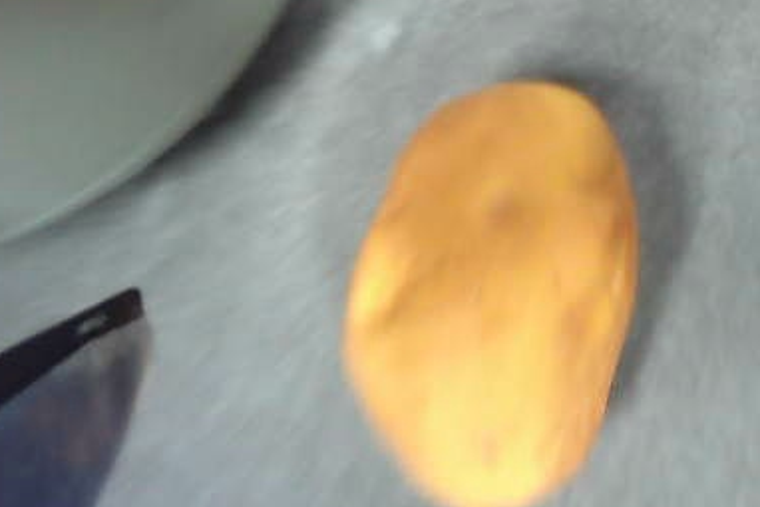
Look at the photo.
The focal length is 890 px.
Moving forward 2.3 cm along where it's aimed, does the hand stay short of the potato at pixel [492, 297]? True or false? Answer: True.
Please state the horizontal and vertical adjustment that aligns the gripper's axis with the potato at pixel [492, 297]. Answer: Right 0.6 cm, down 2.1 cm.
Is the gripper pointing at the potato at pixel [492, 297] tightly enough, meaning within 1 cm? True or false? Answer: False.
